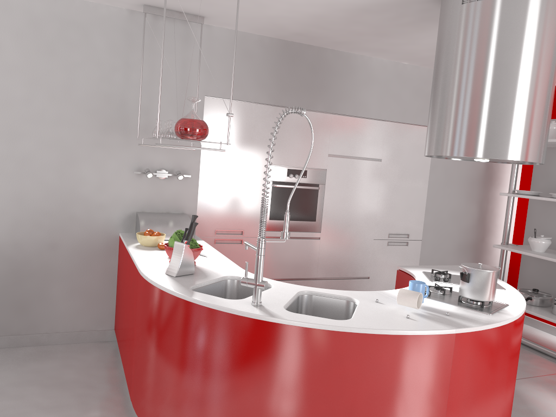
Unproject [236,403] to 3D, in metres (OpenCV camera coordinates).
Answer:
(-0.18, 0.86, 2.14)

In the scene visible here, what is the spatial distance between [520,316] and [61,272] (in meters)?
3.15

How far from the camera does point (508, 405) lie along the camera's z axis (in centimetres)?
251

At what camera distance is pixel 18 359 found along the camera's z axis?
341 cm

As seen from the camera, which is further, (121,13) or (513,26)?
(121,13)

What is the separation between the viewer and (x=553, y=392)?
3.61m

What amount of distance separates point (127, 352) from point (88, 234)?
3.69 ft

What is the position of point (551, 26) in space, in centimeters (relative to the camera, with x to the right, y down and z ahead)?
(139, -93, 245)

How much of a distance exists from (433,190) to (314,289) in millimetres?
2873

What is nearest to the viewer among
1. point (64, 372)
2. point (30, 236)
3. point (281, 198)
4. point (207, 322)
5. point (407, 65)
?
point (207, 322)

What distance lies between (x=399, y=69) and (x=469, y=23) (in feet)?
7.18

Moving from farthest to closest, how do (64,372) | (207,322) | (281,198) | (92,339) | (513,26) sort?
(281,198)
(92,339)
(64,372)
(513,26)
(207,322)

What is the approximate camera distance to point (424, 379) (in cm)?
208

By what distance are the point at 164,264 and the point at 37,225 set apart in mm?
1337

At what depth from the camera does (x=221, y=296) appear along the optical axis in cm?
269

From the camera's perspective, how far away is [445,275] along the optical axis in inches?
124

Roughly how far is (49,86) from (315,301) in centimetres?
251

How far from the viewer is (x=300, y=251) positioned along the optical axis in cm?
448

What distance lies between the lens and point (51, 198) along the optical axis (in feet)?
11.8

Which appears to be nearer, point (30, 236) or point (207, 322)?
point (207, 322)

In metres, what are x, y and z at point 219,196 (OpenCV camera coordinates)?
(-0.50, -0.10, 4.11)

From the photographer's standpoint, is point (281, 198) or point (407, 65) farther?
point (407, 65)

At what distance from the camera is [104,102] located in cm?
367
